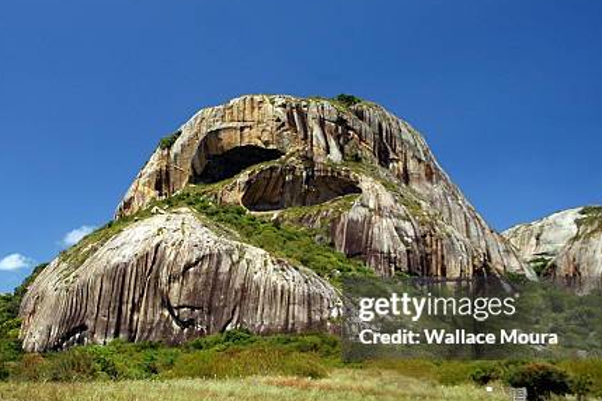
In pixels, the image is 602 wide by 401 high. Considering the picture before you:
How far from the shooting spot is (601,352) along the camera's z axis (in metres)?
30.5

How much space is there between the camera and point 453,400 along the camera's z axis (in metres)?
24.1

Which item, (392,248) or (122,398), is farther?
(392,248)

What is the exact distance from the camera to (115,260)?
5777cm

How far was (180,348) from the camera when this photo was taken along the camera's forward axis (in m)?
52.6

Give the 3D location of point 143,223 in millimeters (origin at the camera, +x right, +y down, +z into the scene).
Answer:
(-16968, 2538, 63985)

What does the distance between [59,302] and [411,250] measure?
44.6 m

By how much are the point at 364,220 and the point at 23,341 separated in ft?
144

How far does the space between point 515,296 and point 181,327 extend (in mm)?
34740

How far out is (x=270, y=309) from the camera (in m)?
55.5

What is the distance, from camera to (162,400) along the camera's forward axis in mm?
20403

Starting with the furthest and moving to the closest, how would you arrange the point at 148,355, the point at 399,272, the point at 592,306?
1. the point at 399,272
2. the point at 148,355
3. the point at 592,306

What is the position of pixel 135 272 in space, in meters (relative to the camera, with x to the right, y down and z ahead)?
(-15.91, 6.97, 56.74)

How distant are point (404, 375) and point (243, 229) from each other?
43.8 m

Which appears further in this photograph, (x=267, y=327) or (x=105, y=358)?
(x=267, y=327)

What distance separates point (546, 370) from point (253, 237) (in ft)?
158

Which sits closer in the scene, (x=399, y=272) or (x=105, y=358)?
(x=105, y=358)

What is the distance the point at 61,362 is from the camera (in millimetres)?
31318

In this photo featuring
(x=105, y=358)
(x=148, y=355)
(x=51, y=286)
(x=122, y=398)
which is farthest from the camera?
(x=51, y=286)

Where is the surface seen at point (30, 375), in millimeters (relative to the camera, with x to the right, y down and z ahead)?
(-13465, 8702, 28887)

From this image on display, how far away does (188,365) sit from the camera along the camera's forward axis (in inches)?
1478

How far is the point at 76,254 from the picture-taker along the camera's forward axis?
68.5 m

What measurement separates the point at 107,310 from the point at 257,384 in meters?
33.0
